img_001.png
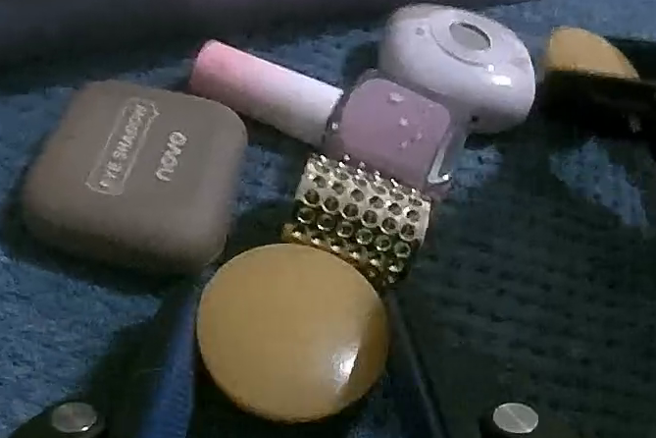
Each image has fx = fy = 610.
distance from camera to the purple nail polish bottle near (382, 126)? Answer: 15.6 cm
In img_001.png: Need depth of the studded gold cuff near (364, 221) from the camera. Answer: 13.0 cm
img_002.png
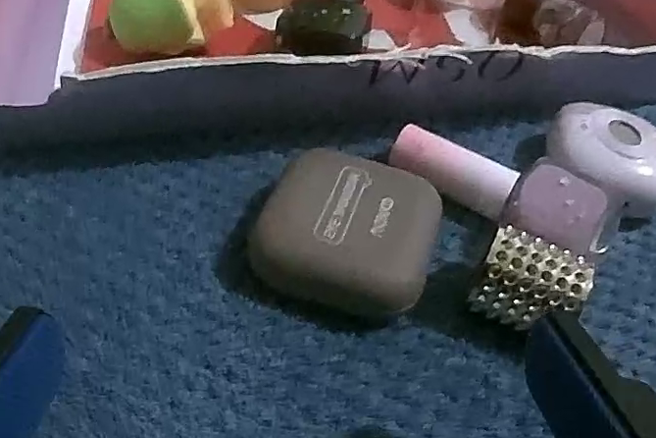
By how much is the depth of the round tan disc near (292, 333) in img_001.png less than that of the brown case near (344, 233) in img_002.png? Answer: 4.7 cm
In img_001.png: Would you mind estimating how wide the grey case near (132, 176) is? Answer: 4.7 cm
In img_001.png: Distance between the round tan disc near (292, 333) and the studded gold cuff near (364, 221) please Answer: 3.1 cm
